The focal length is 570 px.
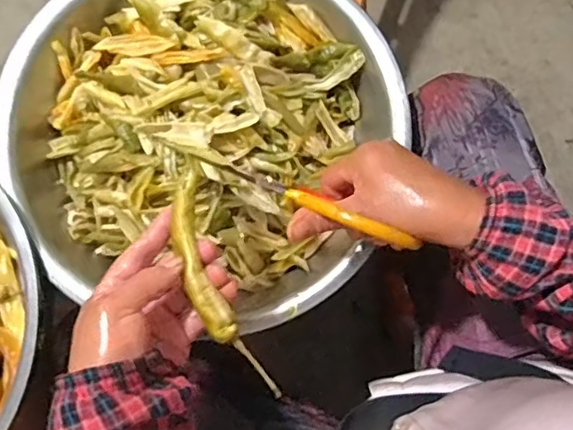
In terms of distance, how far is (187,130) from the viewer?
18.96 inches

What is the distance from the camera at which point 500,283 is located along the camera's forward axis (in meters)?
0.37

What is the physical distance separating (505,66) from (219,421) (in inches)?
31.26

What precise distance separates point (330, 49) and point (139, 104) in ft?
0.60

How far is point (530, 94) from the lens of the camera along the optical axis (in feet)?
3.24

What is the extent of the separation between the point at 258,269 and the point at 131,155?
15.2cm

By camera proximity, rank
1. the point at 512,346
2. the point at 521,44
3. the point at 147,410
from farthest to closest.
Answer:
1. the point at 521,44
2. the point at 512,346
3. the point at 147,410

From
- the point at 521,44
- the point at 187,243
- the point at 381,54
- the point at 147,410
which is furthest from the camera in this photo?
the point at 521,44

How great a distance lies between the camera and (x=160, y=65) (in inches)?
21.10

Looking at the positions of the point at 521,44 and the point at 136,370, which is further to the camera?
the point at 521,44

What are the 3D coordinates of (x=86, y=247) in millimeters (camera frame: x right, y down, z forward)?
(-186, 30, 553)

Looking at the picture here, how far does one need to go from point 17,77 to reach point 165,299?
27.2 centimetres

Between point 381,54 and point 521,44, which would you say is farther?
point 521,44

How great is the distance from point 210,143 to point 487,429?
314mm

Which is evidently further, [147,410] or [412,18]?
[412,18]

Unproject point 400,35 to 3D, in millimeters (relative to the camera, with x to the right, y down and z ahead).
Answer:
(207, -325, 1022)

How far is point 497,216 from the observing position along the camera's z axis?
36.2cm

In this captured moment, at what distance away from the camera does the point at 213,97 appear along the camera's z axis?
512 mm

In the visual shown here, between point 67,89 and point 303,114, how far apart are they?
0.22 metres

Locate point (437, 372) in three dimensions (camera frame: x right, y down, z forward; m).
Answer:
(0.120, 0.124, 0.448)

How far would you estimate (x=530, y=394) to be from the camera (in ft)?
1.02

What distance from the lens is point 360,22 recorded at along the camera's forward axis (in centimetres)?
53.2

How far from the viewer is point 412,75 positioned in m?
1.01
